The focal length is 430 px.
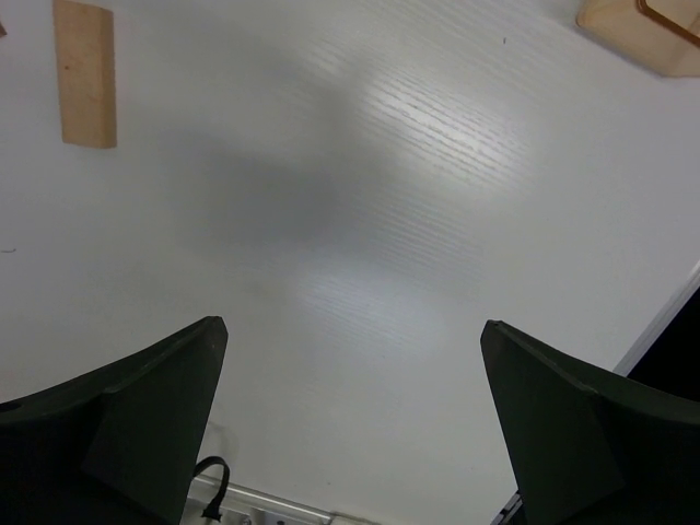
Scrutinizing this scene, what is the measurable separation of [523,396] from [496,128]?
0.200 m

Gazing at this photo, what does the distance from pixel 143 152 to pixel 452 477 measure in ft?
1.159

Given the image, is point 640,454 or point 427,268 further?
point 427,268

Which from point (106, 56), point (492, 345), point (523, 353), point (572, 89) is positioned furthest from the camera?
point (572, 89)

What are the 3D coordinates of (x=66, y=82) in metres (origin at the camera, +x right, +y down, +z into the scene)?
(-0.163, -0.103, 0.237)

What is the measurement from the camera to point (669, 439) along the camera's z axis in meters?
0.060

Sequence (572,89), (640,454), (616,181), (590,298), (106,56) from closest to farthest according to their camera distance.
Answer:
(640,454) → (106,56) → (572,89) → (616,181) → (590,298)

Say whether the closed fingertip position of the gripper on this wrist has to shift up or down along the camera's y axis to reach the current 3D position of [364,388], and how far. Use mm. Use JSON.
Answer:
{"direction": "down", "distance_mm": 73}

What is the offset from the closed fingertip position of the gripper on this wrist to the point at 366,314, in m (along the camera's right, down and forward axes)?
(0.009, 0.012, 0.164)

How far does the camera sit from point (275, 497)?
381mm

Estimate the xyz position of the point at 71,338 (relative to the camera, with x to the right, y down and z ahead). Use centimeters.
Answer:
(-21.1, 5.2, 31.4)

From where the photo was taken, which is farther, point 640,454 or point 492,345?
point 492,345

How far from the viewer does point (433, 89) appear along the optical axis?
0.257m

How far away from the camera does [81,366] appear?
0.323 m

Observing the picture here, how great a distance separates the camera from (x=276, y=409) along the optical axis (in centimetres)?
34.3

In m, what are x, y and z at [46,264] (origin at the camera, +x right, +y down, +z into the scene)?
(-0.213, -0.003, 0.291)

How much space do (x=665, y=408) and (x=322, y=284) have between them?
0.799ft

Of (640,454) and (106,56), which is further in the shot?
(106,56)

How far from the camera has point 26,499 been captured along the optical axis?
0.062 meters

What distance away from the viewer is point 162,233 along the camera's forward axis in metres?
0.286

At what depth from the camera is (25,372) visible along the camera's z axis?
0.323 m

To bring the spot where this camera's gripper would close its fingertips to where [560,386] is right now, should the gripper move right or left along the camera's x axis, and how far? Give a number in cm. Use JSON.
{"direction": "right", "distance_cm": 4.6}

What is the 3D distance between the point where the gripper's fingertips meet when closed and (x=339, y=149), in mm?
153

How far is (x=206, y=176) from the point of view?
0.272 meters

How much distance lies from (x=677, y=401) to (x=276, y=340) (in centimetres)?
27.1

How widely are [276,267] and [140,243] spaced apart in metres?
0.092

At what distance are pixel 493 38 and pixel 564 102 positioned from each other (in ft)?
0.194
